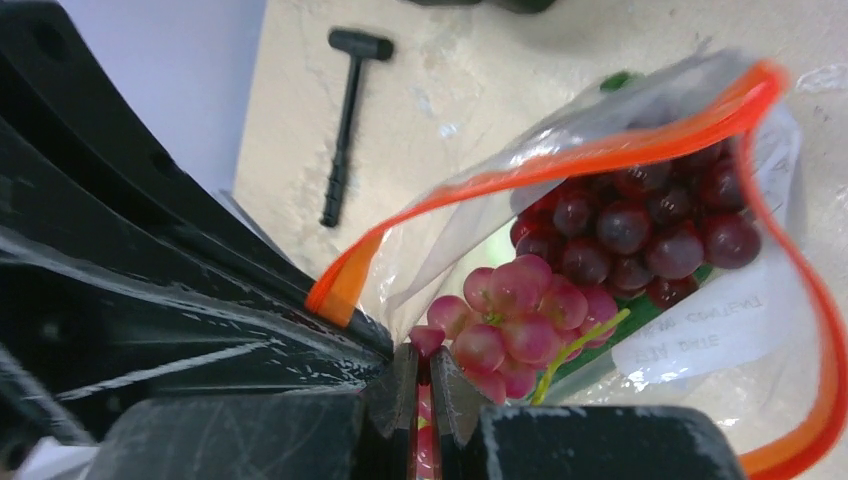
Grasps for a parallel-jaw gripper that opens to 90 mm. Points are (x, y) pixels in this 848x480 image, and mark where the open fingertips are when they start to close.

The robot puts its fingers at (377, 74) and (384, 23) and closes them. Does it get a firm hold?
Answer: Yes

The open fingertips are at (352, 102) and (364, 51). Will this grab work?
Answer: No

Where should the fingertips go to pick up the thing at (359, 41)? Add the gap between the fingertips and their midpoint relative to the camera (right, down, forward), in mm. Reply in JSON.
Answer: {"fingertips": [[334, 132], [361, 158]], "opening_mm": 51, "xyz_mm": [-88, -106, 459]}

